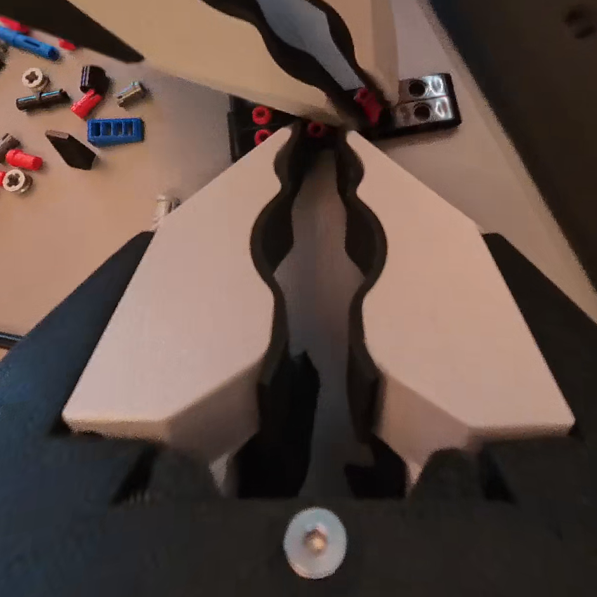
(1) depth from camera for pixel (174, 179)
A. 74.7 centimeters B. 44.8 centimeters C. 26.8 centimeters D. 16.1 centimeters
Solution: D
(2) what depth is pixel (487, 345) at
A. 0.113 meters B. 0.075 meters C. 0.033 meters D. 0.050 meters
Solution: B
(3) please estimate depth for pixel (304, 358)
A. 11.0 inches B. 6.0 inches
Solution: B
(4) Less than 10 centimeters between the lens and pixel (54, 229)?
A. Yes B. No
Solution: B
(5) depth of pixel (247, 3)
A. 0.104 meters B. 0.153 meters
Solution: A
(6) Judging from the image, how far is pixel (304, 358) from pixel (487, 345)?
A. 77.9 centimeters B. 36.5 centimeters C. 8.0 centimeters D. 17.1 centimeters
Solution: C
